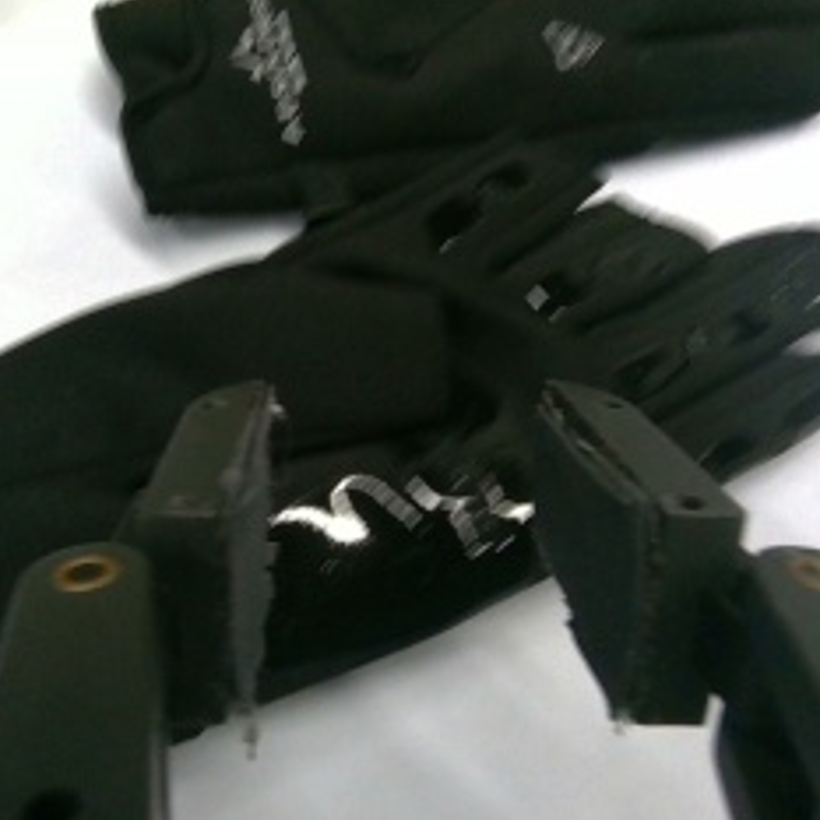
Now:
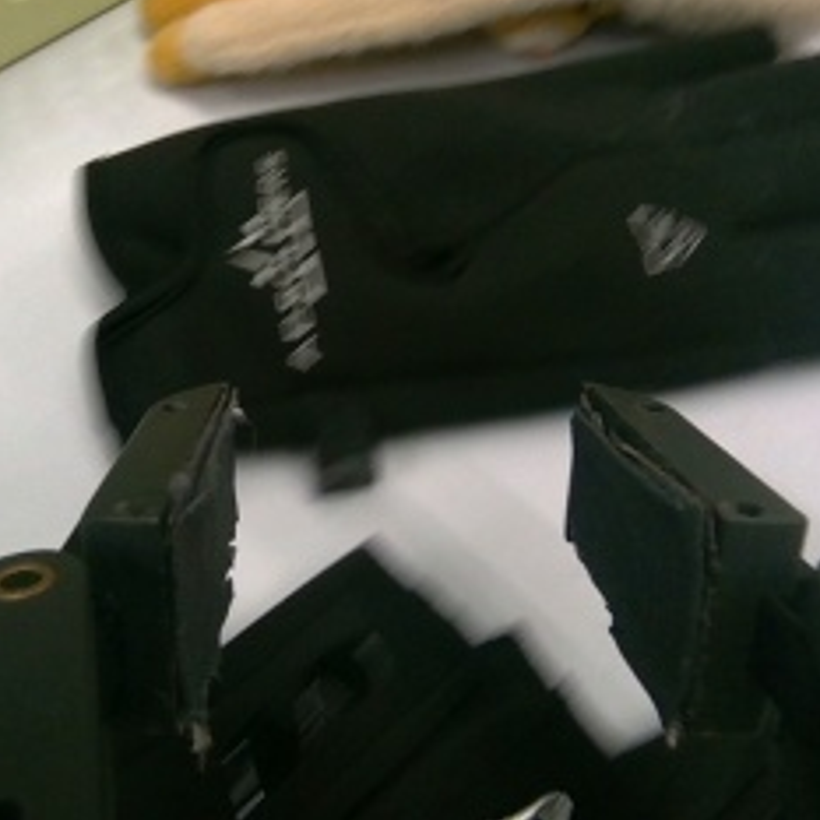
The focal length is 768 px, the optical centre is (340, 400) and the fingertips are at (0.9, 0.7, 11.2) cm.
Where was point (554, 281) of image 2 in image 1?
[487, 75]
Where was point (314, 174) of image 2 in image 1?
out of view
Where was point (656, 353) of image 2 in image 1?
[566, 130]
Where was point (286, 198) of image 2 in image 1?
[272, 17]
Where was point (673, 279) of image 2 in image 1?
[579, 74]
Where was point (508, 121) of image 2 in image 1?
out of view
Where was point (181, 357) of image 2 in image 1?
[194, 134]
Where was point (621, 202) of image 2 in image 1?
[538, 19]
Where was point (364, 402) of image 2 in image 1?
[341, 171]
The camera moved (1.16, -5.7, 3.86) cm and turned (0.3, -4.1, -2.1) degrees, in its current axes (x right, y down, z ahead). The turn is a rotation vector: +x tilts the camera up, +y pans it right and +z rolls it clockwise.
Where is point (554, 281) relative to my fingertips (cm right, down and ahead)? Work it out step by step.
In image 1: (487, 75)
Lens distortion: small
Corrected for the turn = (487, 75) rotated by (-0.3, 4.1, 2.1) degrees = (556, 81)
Shift in y = 81 - 281 = -200 px
Pixels from centre = 81 - 400 = -319 px
Depth = (focal length × move down - pixels from centre × move ahead) / shift = (768 × (-5.7) - (-319) × 3.86) / (-200) = (-4377.6 - (-1231.34)) / (-200) = -3146.26 / (-200) = 15.7 cm
Right of the camera = (x - centre x) × depth / focal length = (554 - 340) × 15.7 / 768 = 4.4 cm
Down from the camera = (y - centre y) × depth / focal length = (281 - 400) × 15.7 / 768 = -2.4 cm
Offset = (right, down, depth) - fingertips = (4.4, -2.4, 15.7) - (0.9, 0.7, 11.2) = (3.5, -3.1, 4.5) cm
Between the fingers? no
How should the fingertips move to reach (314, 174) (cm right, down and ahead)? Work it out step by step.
In image 1: out of view, so can't triangulate
Depth ≈ 16.7 cm
Right of the camera = (x - centre x) × depth / focal length = (314 - 340) × 16.7 / 768 = -0.6 cm
Down from the camera = (y - centre y) × depth / focal length = (174 - 400) × 16.7 / 768 = -4.9 cm
Offset = (right, down, depth) - fingertips = (-0.6, -4.9, 16.7) - (0.9, 0.7, 11.2) = (-1.5, -5.6, 5.5) cm
Between the fingers? no
